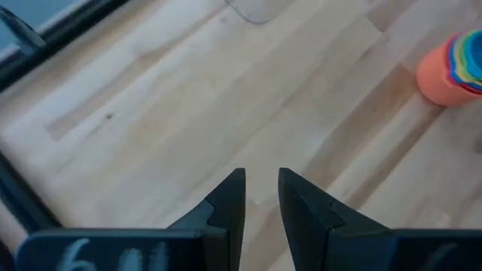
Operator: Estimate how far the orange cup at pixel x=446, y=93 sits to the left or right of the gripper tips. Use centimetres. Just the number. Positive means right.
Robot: 23.8
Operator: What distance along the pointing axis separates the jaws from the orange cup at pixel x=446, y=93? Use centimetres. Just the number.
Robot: 20.1
